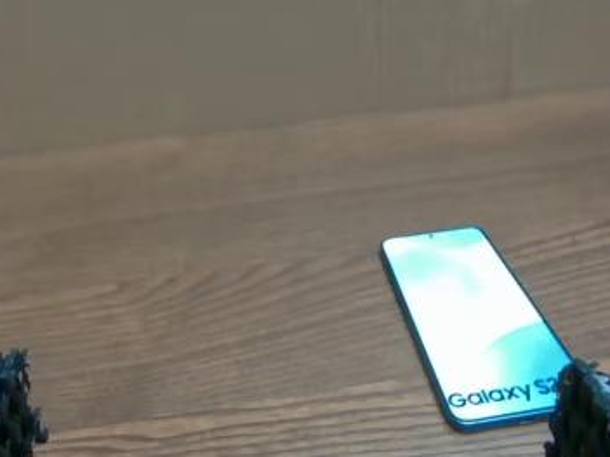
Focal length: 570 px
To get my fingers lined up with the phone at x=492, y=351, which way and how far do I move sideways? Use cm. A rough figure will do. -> Right 11 centimeters
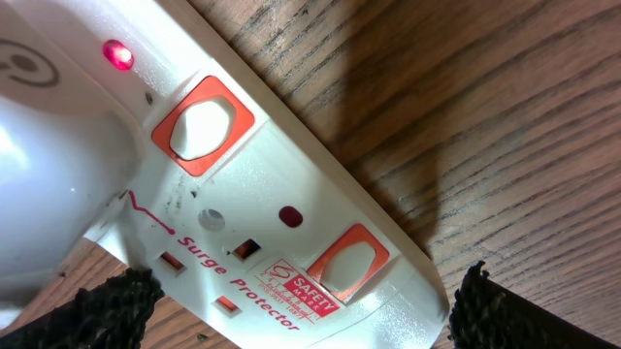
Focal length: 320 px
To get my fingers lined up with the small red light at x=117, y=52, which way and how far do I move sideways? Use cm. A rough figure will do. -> Left 4 centimeters
